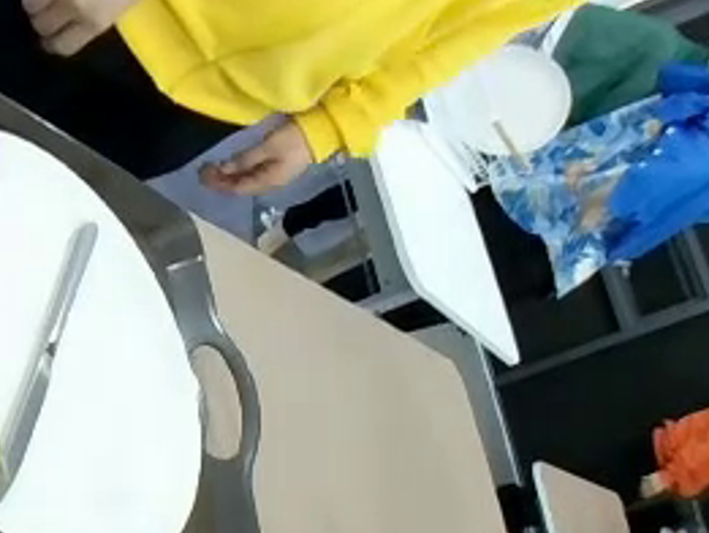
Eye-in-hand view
How far is point (x=463, y=134) from where the picture was taken, in m?
2.06m.
How far is point (x=273, y=229) from where the picture was taken, in m?
3.38m.
How far is point (x=248, y=406) from where the picture was taken, in m?
0.67m.
How far is point (x=704, y=80) from where the picture was taken, in m?
2.21m.
How far is point (x=588, y=398) from where the picture was taken, in m?
4.51m.
How far is point (x=321, y=488) from where the picture was taken, in m?
0.79m.
is the camera less than 0.5m away from point (x=376, y=488)
Return a boolean.
False
